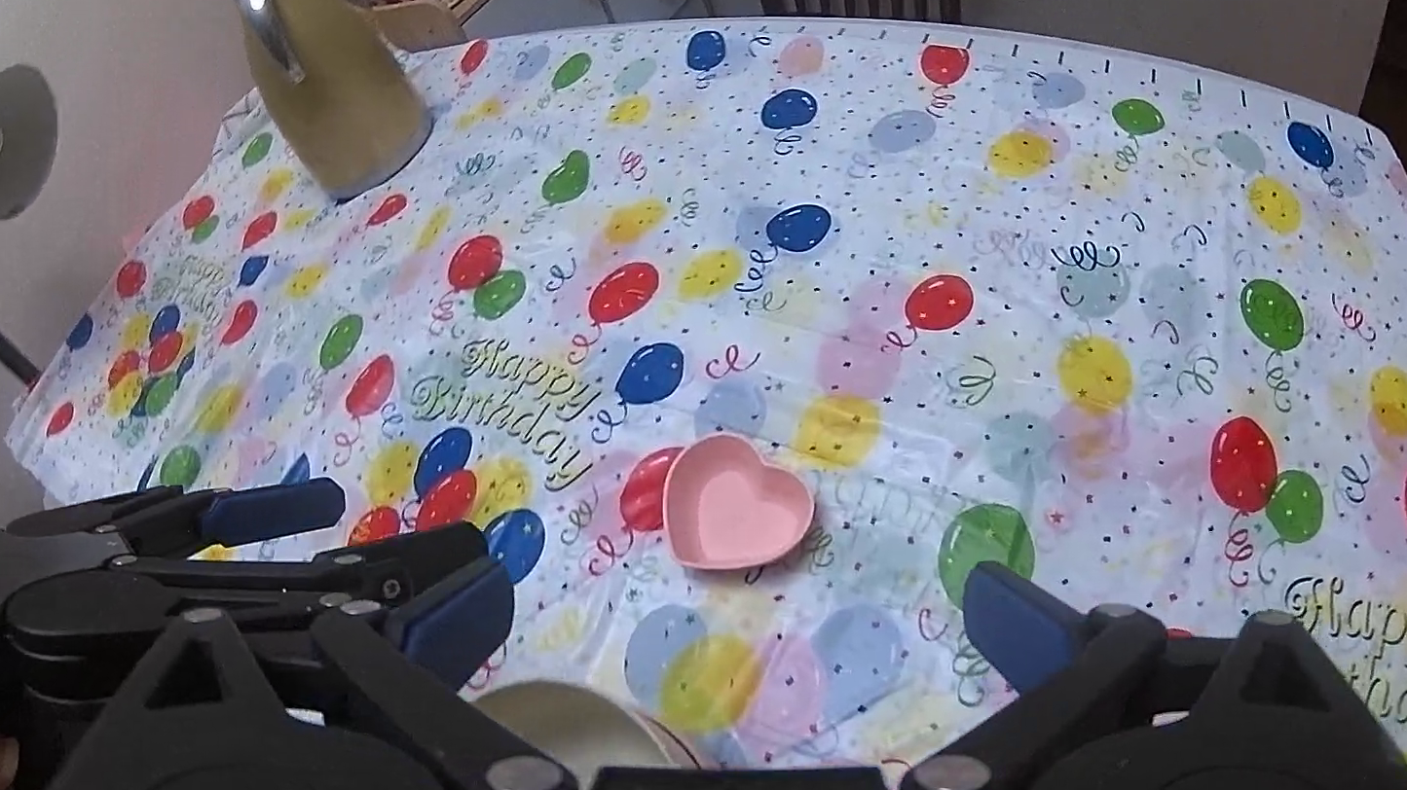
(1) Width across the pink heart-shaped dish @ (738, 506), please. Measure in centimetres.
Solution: Probably around 7.0 cm.
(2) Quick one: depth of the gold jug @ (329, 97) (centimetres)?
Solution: 54.6 cm from the camera.
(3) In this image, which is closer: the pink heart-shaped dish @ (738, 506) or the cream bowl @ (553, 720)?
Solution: The cream bowl is closer.
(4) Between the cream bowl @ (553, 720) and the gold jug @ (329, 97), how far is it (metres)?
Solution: ~0.587 m
